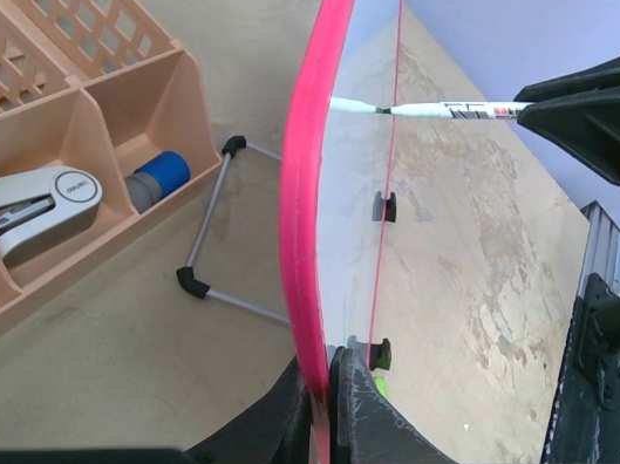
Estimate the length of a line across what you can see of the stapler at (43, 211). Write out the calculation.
Physical span ≈ 4.0 cm
Endpoints: (23, 172), (59, 241)
Span in the image = √((59 - 23)² + (241 - 172)²) = 78 px
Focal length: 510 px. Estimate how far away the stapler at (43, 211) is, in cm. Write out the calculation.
Distance from the camera = focal length × physical span / span in the image = 510 × 4.0 / 78 = 26.2 cm
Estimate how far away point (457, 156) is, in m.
0.668
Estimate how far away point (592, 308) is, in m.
0.686
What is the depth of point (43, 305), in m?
0.287
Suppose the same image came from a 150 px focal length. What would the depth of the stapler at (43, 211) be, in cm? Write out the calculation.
Distance from the camera = focal length × physical span / span in the image = 150 × 4.0 / 78 = 7.7 cm
